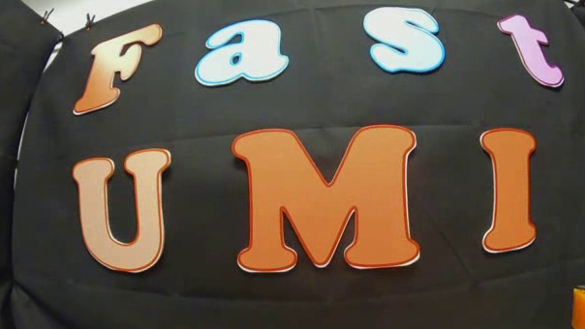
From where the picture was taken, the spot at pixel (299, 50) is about 67.0 centimeters away.
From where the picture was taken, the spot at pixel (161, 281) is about 60.3 centimeters away.
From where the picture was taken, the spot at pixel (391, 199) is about 57.8 centimeters away.
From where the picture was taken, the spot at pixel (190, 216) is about 61.5 centimeters away.
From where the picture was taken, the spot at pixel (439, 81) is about 62.2 centimeters away.
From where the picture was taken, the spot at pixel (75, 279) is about 62.3 centimeters away.
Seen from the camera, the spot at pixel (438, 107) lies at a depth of 61.3 centimeters.
